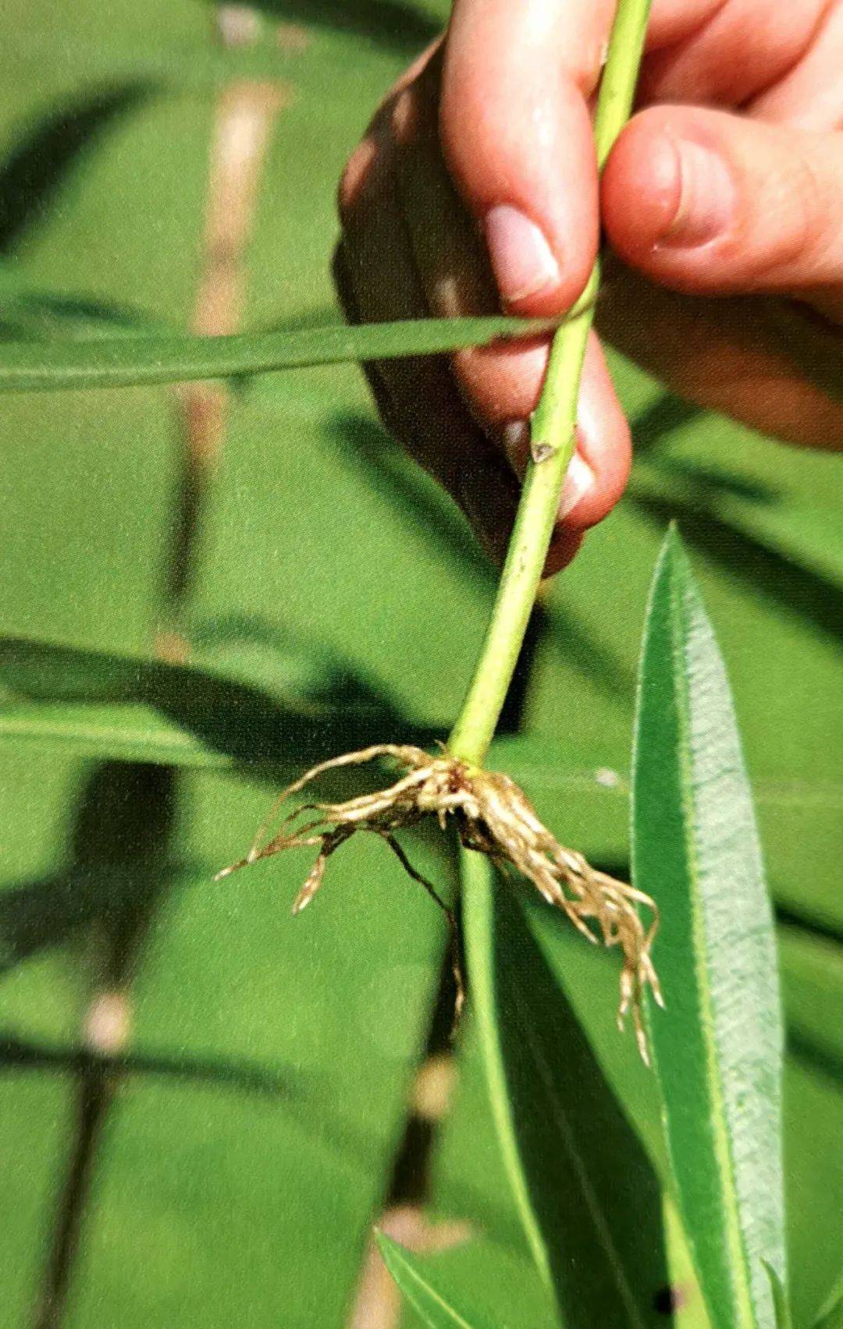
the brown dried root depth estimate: 19.5 cm
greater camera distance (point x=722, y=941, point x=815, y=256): point x=815, y=256
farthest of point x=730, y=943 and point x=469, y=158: point x=469, y=158
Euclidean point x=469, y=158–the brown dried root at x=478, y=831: 11.1 cm
